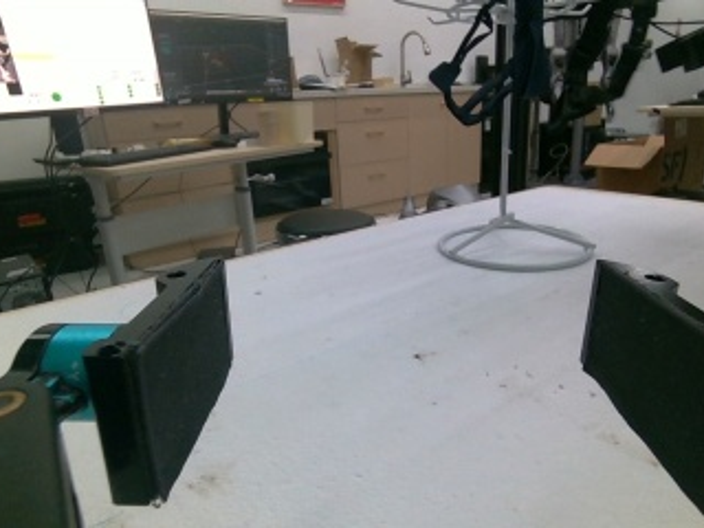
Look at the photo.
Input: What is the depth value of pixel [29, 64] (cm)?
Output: 138.4 cm
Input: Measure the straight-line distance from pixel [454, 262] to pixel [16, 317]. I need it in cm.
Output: 34.2 cm
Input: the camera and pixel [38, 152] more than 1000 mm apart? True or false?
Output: true
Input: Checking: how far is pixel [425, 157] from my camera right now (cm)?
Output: 328.7 cm
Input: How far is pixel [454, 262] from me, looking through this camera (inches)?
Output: 16.2 in
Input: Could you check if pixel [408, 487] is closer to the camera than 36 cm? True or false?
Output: true
